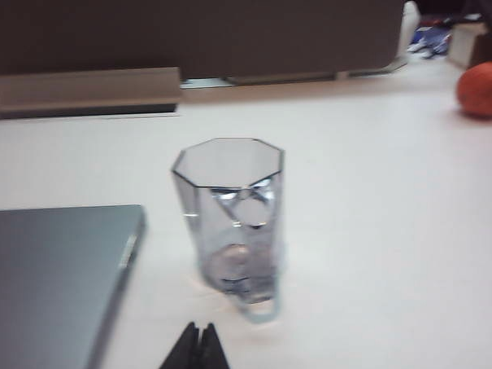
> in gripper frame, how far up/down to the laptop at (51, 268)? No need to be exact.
down by 127 millimeters
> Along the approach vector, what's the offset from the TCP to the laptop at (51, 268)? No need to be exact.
about 161 millimeters
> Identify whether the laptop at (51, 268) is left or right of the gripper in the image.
left
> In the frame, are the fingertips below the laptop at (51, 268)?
yes
